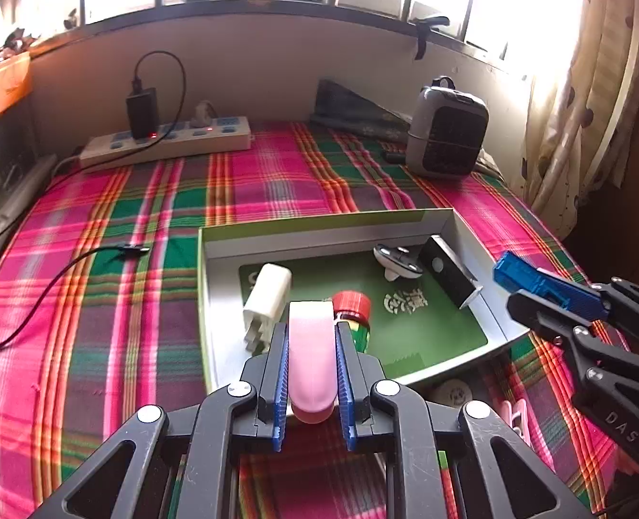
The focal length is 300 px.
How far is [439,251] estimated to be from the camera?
246 mm

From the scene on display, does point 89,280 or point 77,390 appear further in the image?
point 89,280

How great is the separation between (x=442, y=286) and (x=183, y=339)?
8.54 inches

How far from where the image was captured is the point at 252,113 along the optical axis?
0.451 m

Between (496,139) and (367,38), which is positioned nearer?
(367,38)

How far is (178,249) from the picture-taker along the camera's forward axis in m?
0.240

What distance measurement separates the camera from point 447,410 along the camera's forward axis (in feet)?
0.238

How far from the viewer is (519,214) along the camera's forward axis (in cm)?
38.7

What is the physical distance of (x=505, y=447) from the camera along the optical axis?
52 millimetres

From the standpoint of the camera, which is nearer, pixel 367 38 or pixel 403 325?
pixel 403 325

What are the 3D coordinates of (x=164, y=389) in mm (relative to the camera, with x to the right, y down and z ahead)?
(-99, 84, 158)

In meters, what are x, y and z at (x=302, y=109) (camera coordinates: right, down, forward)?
(-0.028, -0.263, 0.471)

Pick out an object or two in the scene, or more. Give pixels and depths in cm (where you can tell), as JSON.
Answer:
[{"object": "power strip", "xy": [166, 141], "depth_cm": 33.7}, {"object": "pink tape roll", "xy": [310, 356], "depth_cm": 10.3}, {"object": "grey heater", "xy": [446, 134], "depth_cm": 34.5}, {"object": "white plug adapter", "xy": [267, 299], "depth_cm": 17.8}, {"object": "open green-floored box", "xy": [209, 303]}, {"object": "black cable", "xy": [46, 294]}]

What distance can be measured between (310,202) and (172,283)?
0.167 meters

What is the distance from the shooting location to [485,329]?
0.738 feet

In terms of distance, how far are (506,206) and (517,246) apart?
104 millimetres

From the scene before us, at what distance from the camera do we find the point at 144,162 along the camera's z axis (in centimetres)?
34.2

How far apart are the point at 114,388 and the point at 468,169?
1.591ft
